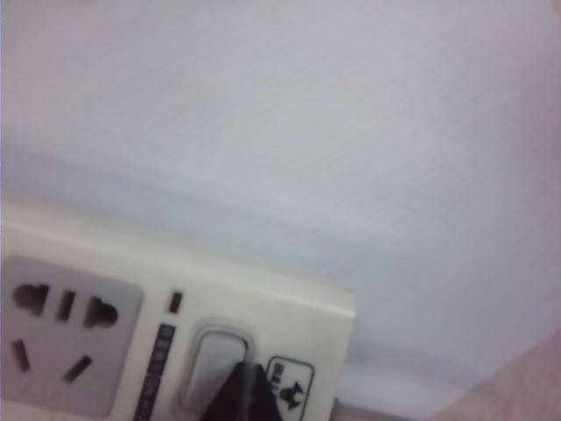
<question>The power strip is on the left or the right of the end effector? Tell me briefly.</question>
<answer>Left, that's it.</answer>
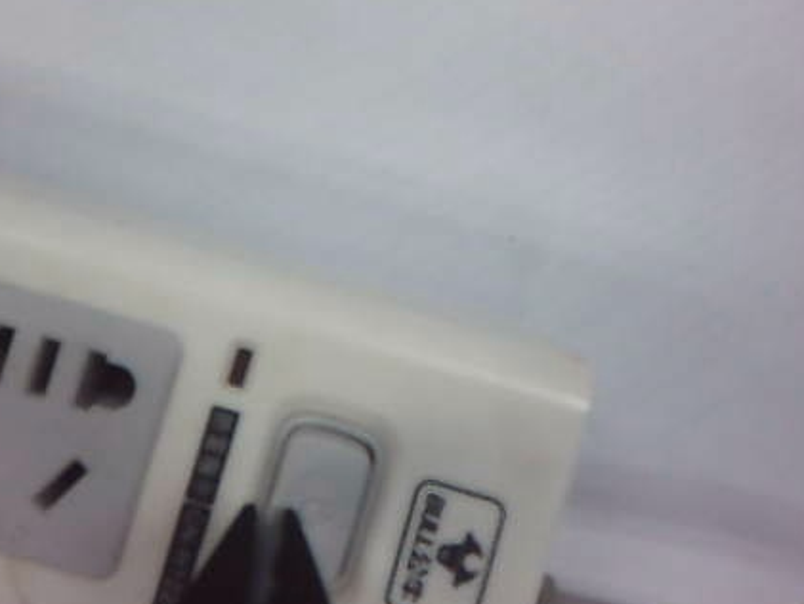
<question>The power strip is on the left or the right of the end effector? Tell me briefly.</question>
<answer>Left, that's it.</answer>
